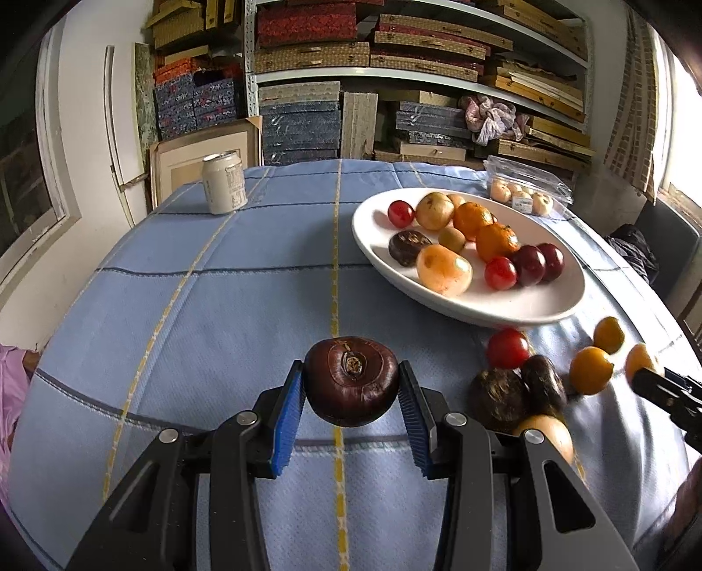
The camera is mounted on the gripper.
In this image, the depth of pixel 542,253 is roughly 0.212 m.
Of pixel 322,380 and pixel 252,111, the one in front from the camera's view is pixel 322,380.
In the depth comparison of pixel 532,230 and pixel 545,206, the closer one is pixel 532,230.
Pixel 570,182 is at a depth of 1.123 m.
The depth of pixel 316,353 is 0.114 m.
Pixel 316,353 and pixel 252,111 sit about 1.378 m from each other.
